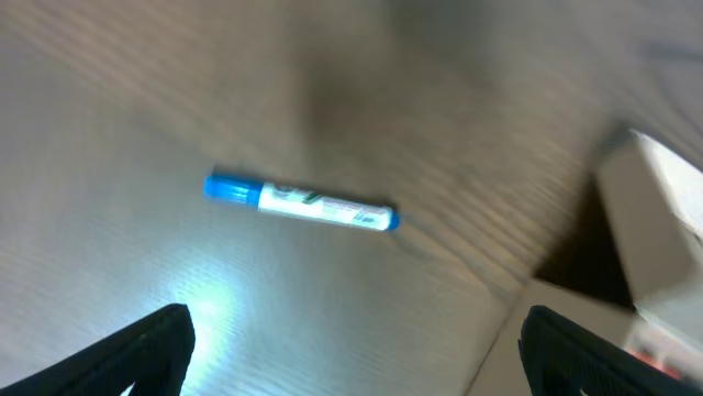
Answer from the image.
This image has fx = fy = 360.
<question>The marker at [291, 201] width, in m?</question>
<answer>~0.021m</answer>
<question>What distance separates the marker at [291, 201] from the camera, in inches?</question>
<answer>~10.0in</answer>
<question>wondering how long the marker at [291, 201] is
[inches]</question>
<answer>~5.5in</answer>
